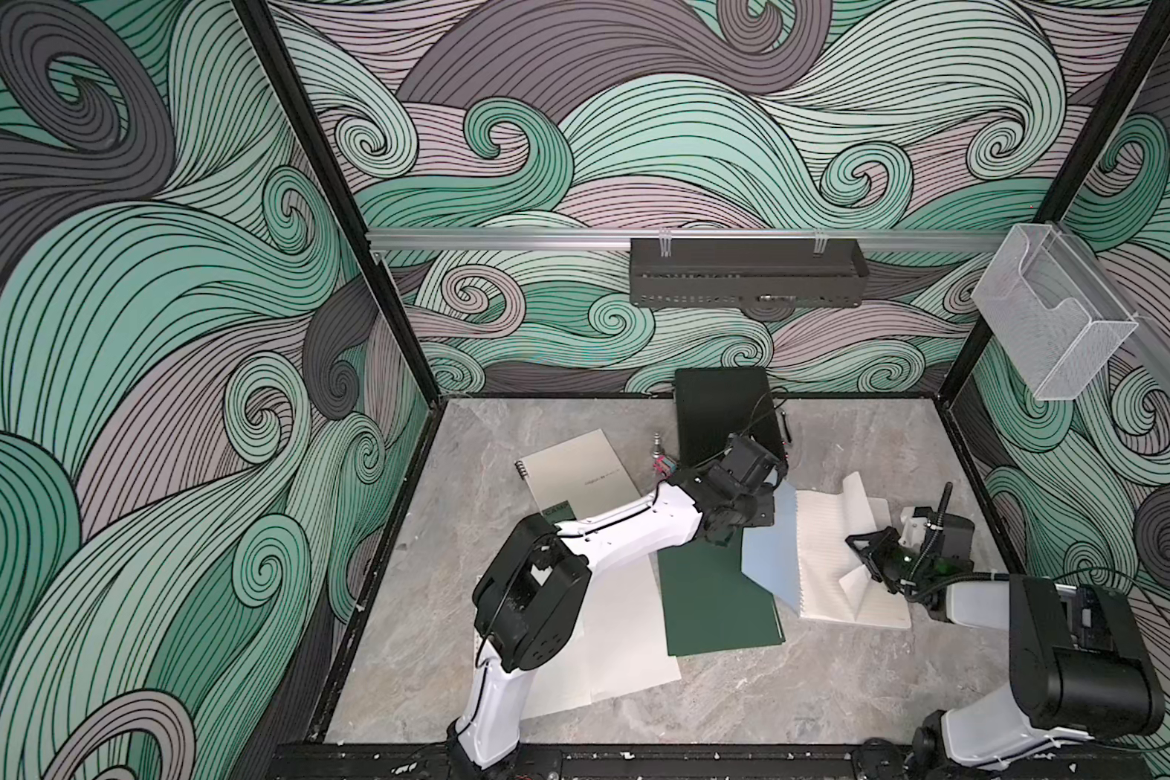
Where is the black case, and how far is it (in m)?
(713, 404), 1.166 m
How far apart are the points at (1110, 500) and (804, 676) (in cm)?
54.2
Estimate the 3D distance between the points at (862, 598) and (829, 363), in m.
0.55
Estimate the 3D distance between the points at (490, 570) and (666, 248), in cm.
65.6
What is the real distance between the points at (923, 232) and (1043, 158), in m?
0.20
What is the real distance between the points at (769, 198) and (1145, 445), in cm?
67.9
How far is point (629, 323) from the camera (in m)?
1.15
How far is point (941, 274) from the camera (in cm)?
105.3
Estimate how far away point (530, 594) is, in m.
0.53
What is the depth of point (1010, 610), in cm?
51.6
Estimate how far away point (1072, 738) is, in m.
0.48
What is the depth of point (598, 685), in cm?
82.8
